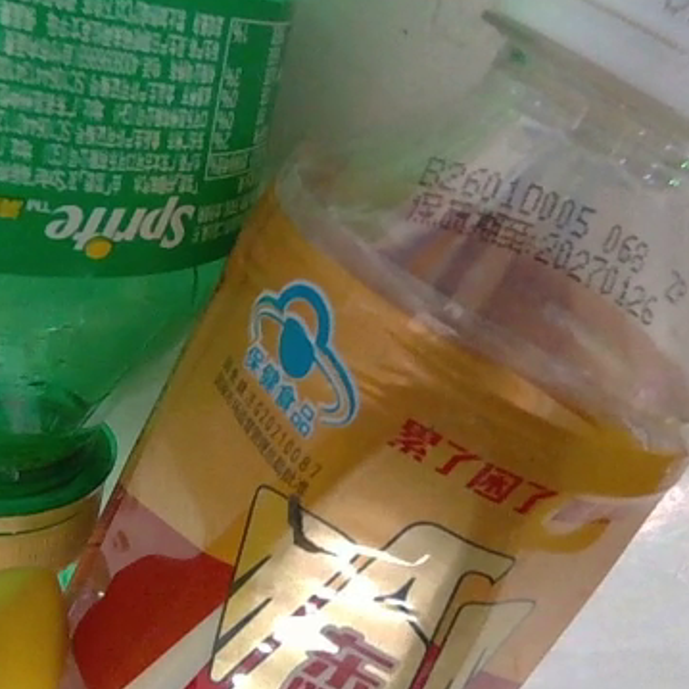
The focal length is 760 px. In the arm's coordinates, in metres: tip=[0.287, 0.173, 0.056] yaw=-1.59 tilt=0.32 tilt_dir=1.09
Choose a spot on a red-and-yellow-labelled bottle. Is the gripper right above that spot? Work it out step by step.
Red-and-yellow-labelled bottle: at (346, 511)
Going straight down, the gripper lands at: (389, 609)
Offset right in the picture ≈ 0.000 m
Offset up in the picture ≈ 0.023 m
Picture right, in the arm's axes = (cos(yaw), sin(yaw)) = (cos(-1.59), sin(-1.59)) = (-0.019, -1.000)
Picture up, in the arm's axes = (-sin(yaw), cos(yaw)) = (1.000, -0.019)
Move = offset right × picture right + offset up × picture up = 0.000 × (-0.019, -1.000) + 0.023 × (1.000, -0.019) = (0.023, 0.000) m
New position = tip + move = (0.287, 0.173) + (0.023, 0.000) = (0.310, 0.173) m
Length of the move = √(0.023² + 0.000²) = 0.023 m
Lined up (within 0.02 m)? 0.023 ≥ 0.02, so no
